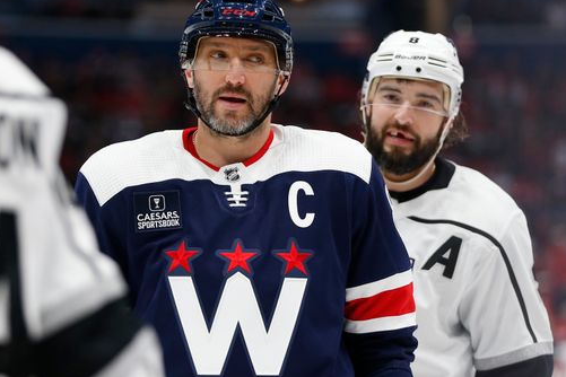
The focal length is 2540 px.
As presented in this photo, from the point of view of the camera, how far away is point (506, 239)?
18.1 feet

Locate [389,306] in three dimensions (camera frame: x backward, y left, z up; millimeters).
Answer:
(-4484, -187, -208)

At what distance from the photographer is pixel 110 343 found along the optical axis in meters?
2.13

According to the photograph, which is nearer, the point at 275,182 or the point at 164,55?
the point at 275,182

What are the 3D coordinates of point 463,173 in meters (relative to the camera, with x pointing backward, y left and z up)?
(-5.87, -0.42, 0.04)

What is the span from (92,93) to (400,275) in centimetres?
2138

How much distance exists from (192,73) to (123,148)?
0.91ft

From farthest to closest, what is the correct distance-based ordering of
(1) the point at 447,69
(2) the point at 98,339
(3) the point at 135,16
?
(3) the point at 135,16 → (1) the point at 447,69 → (2) the point at 98,339

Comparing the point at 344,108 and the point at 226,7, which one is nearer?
the point at 226,7

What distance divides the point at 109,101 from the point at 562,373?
44.7 ft

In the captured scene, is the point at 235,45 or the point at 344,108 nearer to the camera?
the point at 235,45

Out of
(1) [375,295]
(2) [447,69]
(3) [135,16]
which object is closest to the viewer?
(1) [375,295]

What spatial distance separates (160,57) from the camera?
2584 cm

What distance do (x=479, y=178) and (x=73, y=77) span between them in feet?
65.3

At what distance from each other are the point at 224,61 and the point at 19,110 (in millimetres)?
2580

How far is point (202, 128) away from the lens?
4.66m

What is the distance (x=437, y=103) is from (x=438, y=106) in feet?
0.04

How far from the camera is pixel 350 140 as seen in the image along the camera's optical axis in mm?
4608

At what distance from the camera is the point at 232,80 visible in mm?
4651

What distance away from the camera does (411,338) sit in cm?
460

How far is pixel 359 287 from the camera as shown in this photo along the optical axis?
4483 mm

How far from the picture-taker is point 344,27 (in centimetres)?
2517

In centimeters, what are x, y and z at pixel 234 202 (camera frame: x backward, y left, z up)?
(-448, 9, -2)
